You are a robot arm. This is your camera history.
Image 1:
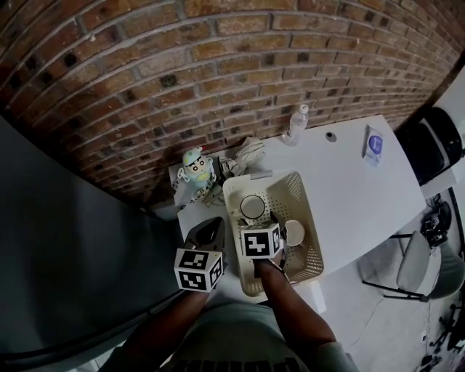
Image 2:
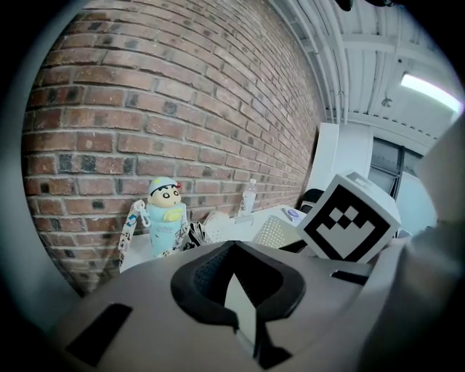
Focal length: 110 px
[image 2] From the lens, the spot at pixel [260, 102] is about 45.1 cm away.
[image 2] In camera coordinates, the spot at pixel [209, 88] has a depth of 29.1 cm.
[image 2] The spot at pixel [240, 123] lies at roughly 42.2 cm from the camera.
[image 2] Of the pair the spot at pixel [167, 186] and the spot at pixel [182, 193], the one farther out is the spot at pixel [182, 193].
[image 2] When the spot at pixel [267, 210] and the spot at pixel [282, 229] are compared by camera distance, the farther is the spot at pixel [267, 210].
